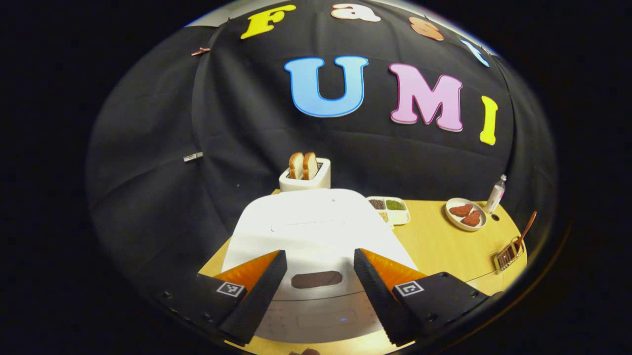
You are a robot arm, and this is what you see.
Q: Determine the distance from the point at <344, 292> to the point at <208, 155>. [millimetres] No need to be exact.
A: 831 millimetres.
Q: How far does the point at <297, 184> lie from the point of view of this shot in millimetres? No need to be exact.
A: 461 millimetres.
Q: Compute the depth of the point at <208, 281> in camera coordinates. [millimetres] No need to be exact.
A: 59 millimetres.
Q: Measure how far the point at <326, 150> and the point at <246, 102> are from each other. [millimetres] No need to be exact.
A: 427 millimetres.
Q: What's the z-distance of the point at <246, 102> from the camera in millimetres? No need to be exact.
A: 565 millimetres.
